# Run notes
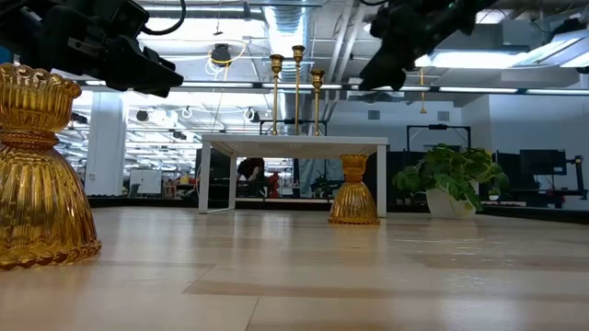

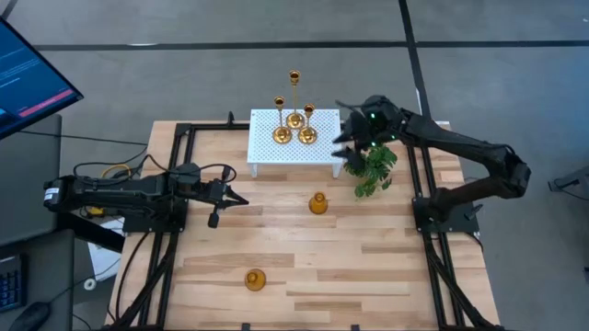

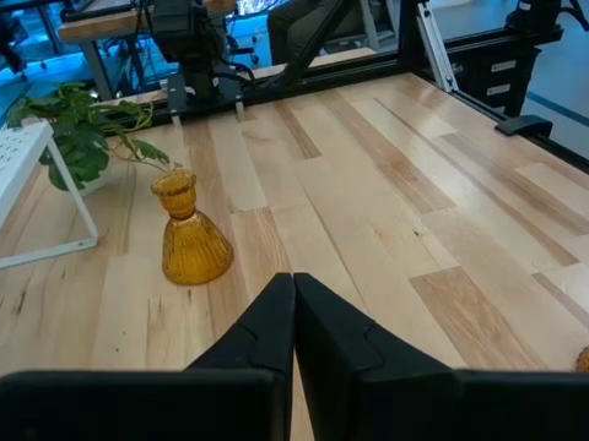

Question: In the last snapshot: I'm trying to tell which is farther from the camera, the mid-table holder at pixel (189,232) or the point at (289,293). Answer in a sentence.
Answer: I think the mid-table holder at pixel (189,232).

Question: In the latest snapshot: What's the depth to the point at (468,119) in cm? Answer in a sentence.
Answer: Its depth is about 56.9 cm.

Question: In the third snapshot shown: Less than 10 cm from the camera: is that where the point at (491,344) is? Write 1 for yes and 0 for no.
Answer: 0

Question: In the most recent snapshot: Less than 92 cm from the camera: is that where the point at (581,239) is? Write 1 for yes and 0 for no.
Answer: 1

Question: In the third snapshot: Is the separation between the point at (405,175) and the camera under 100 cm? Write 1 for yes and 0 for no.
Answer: 1

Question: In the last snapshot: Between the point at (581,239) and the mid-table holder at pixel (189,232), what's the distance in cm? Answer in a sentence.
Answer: I'd say 34.6 cm.

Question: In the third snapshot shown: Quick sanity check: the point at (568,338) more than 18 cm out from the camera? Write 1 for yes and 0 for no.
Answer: 1

